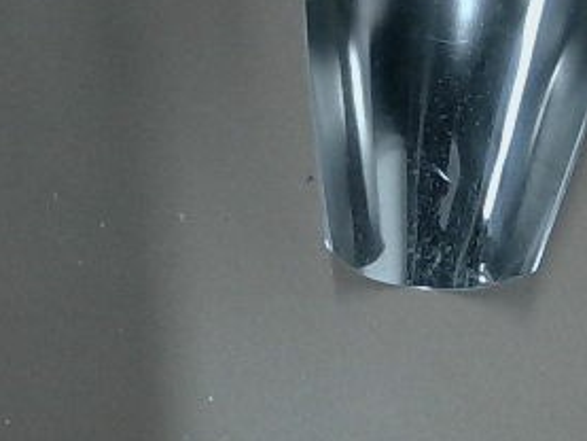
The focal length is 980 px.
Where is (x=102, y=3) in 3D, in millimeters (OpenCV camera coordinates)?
(-64, -73, 337)

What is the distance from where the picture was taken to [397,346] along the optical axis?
33.7 centimetres

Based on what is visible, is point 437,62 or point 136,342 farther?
point 136,342

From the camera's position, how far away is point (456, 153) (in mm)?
307

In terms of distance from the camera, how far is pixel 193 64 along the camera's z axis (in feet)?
1.103

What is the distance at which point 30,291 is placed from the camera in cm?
34.3

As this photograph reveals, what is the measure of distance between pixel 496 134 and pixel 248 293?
0.101 metres

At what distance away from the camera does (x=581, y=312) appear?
332mm

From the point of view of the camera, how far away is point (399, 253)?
320 mm

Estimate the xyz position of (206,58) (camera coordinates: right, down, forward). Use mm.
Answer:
(-29, -55, 336)

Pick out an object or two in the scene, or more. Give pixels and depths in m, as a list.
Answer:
- metal scoop (465, 58): 0.299 m

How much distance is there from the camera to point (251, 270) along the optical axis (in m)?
0.338

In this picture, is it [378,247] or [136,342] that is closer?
[378,247]

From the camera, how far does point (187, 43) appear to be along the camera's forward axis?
0.336 metres

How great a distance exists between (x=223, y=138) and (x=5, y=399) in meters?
0.117

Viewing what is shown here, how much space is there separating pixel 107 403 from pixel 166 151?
8.9 cm

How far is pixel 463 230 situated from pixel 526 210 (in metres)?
0.021
